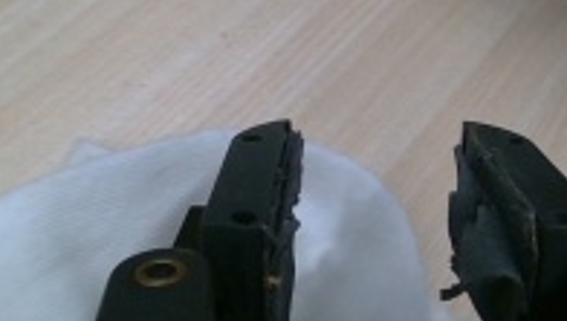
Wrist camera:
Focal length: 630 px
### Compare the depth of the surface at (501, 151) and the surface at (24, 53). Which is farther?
surface at (24, 53)

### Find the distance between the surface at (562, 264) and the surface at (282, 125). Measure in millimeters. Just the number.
46

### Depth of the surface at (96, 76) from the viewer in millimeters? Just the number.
157

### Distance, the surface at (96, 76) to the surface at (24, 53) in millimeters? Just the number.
19

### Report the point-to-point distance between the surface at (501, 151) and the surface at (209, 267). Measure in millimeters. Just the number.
46

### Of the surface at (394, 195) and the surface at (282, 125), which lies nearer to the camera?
surface at (282, 125)

